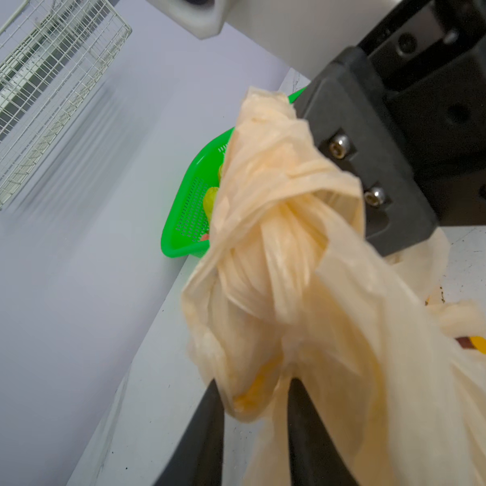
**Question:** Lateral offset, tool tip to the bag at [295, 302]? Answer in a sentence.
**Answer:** The arm's lateral step to align the jaws with the bag is 1.1 centimetres to the right.

